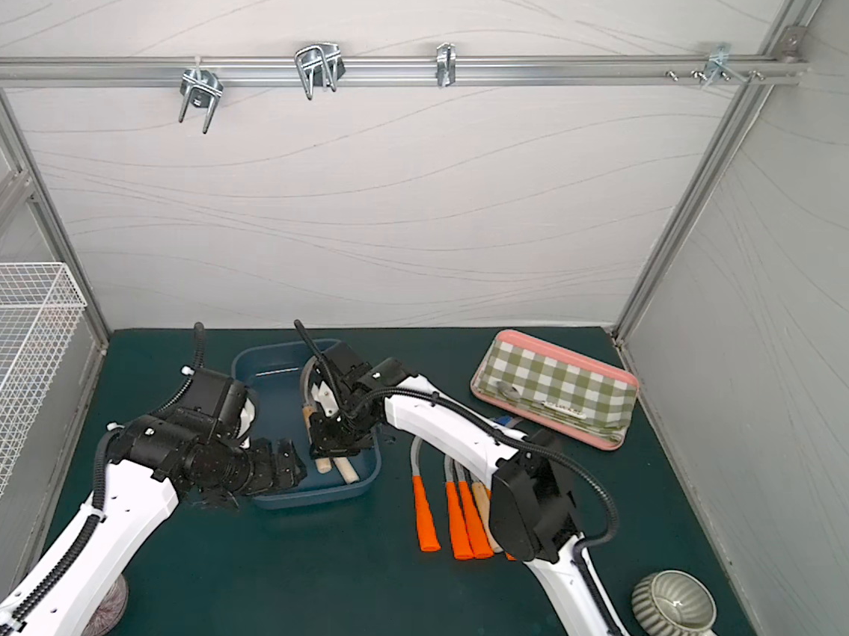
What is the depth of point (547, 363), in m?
1.17
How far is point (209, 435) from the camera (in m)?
0.58
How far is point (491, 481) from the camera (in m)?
0.58
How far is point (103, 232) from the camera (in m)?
1.07
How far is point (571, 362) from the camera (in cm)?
118.4
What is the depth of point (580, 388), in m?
1.14
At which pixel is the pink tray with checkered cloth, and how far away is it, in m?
(580, 396), 1.120 m
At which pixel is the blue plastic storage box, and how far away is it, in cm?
(271, 371), 113.5 cm
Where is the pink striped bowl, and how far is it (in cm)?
(111, 612), 83.3 cm
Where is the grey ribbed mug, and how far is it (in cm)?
(677, 607), 84.8 cm
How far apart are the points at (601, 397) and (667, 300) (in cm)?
24.7
